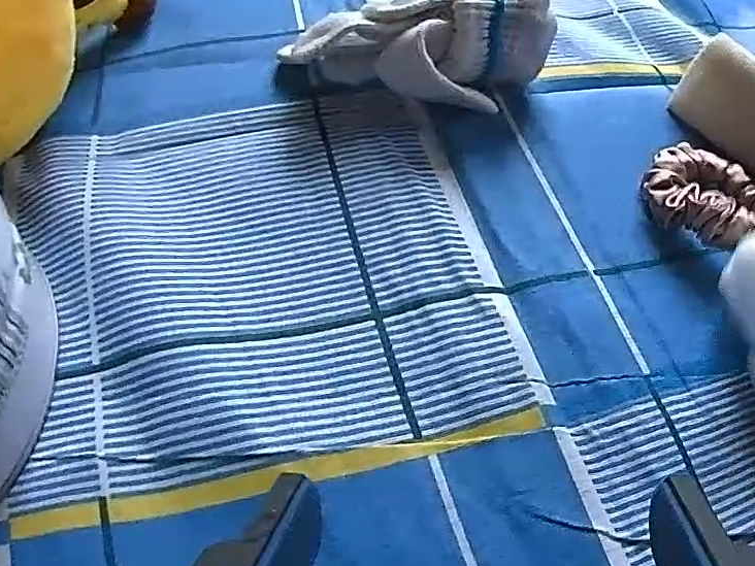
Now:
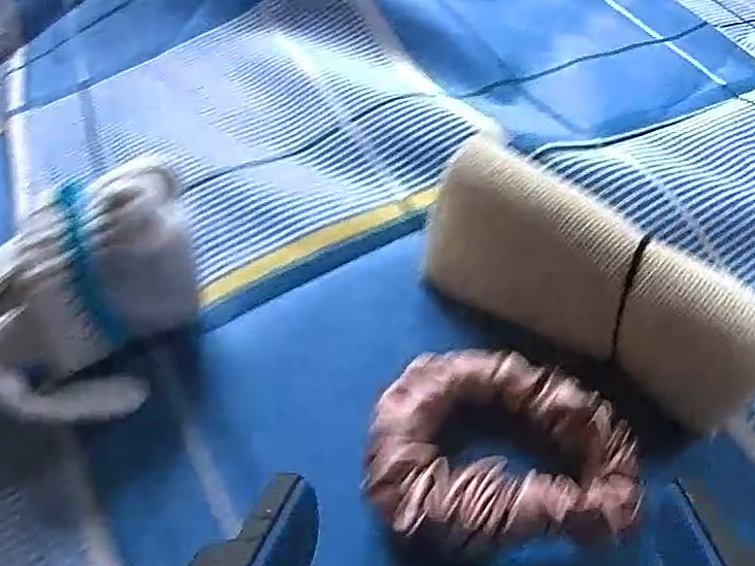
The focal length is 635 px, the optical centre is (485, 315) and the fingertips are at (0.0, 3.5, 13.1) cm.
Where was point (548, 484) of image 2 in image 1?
[752, 215]
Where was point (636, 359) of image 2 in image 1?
out of view
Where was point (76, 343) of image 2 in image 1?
[476, 61]
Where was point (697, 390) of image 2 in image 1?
out of view
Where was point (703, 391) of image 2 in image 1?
out of view
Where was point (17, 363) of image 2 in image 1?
[433, 57]
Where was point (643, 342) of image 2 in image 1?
out of view
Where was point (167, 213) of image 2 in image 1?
[551, 7]
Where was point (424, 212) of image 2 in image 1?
[667, 75]
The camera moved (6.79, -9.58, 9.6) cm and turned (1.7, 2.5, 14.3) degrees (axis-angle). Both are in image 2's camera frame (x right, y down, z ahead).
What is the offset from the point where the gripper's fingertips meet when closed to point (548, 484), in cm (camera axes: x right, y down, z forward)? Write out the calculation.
Match in image 1: (752, 215)
Lens distortion: too large to triangulate
Depth by eye ≈ 14.1 cm
Right of the camera = (x − centre x) × depth / focal length = (548 − 485) × 14.1 / 635 = 1.4 cm
Down from the camera = (y − centre y) × depth / focal length = (484 − 315) × 14.1 / 635 = 3.8 cm
From the fingertips = (right, down, depth) − fingertips = (1.4, 3.8, 14.1) − (0.0, 3.5, 13.1) = (1.4, 0.3, 1.0) cm
Would closing now pinch that exact spot? maybe
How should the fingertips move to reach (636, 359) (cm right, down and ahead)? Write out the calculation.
Match in image 1: out of view, so can't triangulate
Depth by eye ≈ 16.2 cm
Right of the camera ≈ 4.0 cm
Down from the camera ≈ 1.2 cm
From the fingertips = (right, down, depth) − fingertips = (4.0, 1.2, 16.2) − (0.0, 3.5, 13.1) = (4.0, -2.3, 3.1) cm
Would closing now pinch that exact spot? no
